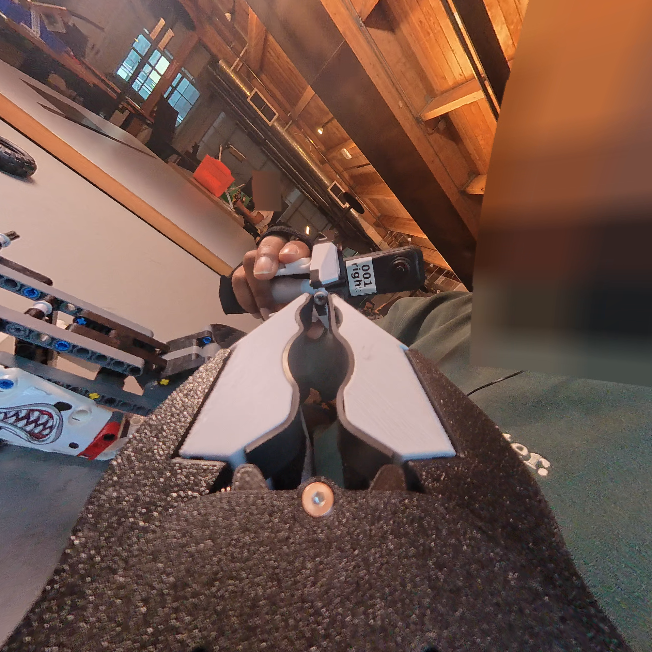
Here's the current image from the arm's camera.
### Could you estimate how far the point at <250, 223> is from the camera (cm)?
348 cm.

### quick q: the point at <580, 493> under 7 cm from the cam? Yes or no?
No.

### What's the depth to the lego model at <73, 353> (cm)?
13 cm.

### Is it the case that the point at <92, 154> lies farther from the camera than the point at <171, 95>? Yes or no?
No.

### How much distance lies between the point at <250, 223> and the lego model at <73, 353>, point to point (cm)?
369 cm.

